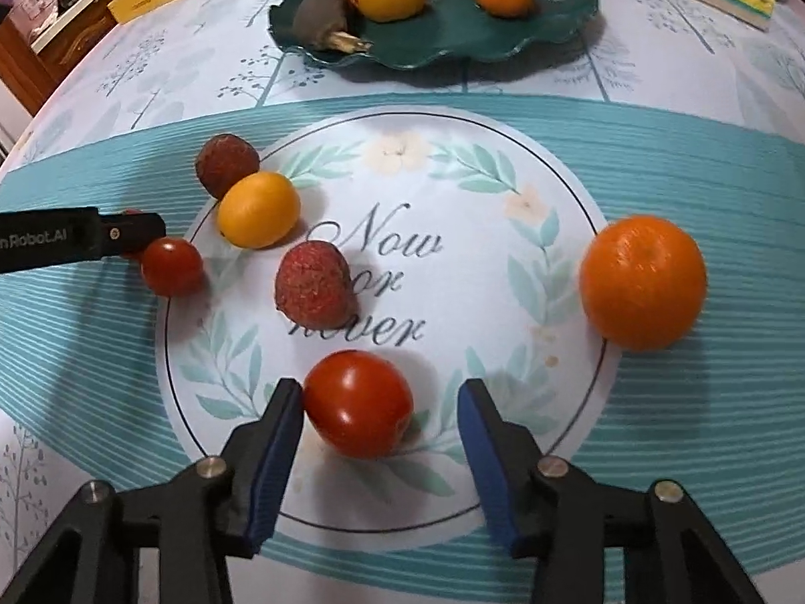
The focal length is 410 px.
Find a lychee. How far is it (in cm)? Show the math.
Pixel: (311, 285)
Endpoints: (301, 242), (323, 331)
Span in pixels = sqrt((323 - 301)^2 + (331 - 242)^2) = 92 px
Physical span: about 3.2 cm
Distance from the camera = focal length * physical span / span in pixels = 410 * 3.2 / 92 = 14.3 cm
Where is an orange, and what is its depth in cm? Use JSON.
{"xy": [642, 282], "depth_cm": 10.3}
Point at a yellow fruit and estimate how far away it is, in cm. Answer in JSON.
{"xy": [259, 209], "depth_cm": 15.8}
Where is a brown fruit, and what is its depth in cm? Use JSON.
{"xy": [226, 164], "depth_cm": 17.8}
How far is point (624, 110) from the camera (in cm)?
17.7
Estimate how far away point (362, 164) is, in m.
0.190
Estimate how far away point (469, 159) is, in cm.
17.9
